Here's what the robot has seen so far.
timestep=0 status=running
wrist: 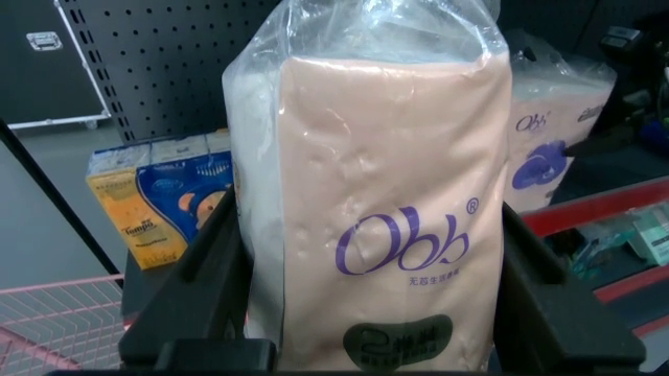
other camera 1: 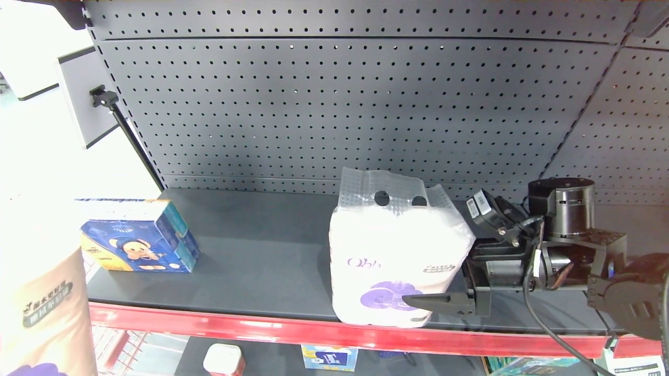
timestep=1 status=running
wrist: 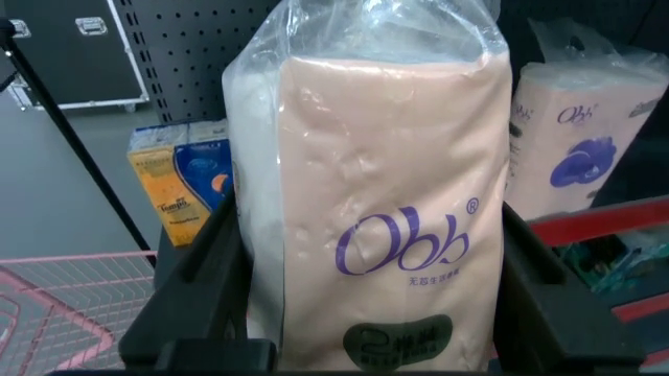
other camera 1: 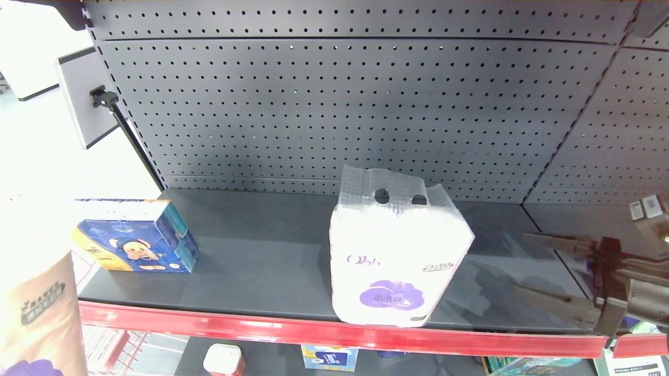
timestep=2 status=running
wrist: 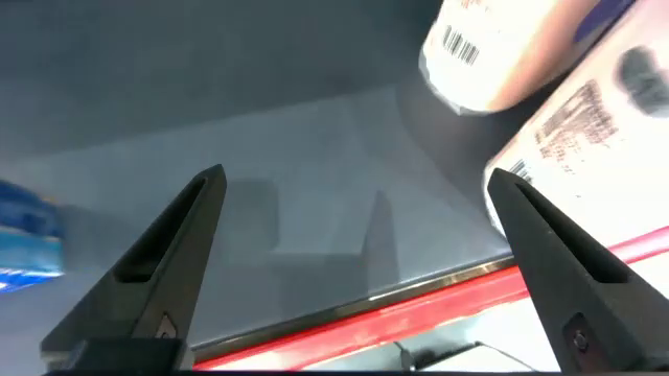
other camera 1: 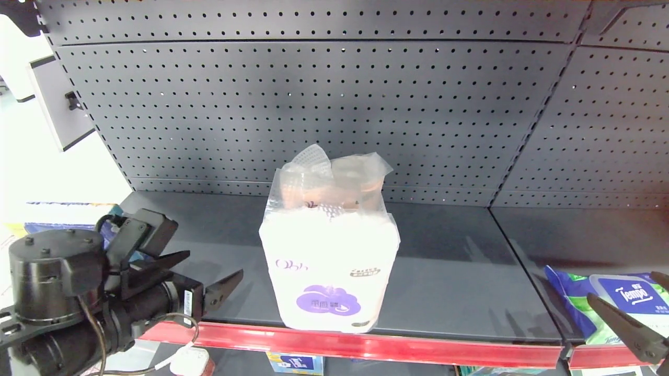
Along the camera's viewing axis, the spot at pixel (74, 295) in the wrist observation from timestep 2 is 0.202 metres out.
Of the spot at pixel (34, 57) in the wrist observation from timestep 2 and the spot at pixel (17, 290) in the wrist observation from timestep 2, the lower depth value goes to the spot at pixel (17, 290) in the wrist observation from timestep 2.
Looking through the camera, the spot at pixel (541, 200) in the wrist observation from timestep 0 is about 0.453 metres away.
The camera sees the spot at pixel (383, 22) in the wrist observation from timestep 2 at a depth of 0.272 metres.
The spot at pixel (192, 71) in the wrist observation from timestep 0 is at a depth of 0.514 metres.
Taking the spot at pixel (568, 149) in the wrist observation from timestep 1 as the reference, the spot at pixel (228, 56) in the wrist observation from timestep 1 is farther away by 0.146 metres.
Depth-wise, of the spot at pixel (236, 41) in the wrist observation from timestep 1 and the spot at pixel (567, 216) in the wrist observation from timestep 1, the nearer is the spot at pixel (567, 216) in the wrist observation from timestep 1.
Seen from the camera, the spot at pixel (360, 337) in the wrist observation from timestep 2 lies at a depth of 0.192 metres.
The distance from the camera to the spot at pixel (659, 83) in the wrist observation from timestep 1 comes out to 0.347 metres.
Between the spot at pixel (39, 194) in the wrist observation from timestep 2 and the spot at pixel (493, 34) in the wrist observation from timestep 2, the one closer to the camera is the spot at pixel (493, 34) in the wrist observation from timestep 2.
